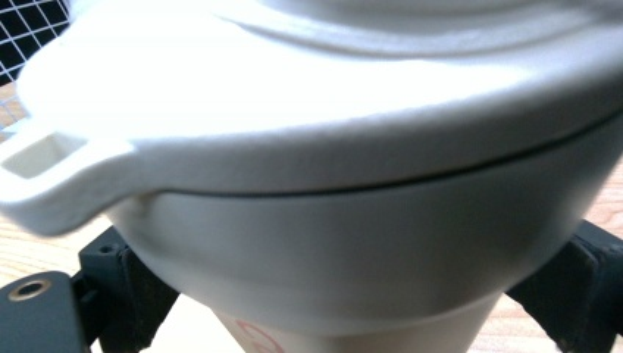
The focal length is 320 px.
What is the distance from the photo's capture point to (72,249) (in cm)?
21.7

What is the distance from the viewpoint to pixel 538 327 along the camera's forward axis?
0.138m

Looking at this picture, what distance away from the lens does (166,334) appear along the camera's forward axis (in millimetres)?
160

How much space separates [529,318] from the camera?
14.2 cm

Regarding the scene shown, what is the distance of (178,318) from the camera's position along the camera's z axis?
16.6 centimetres
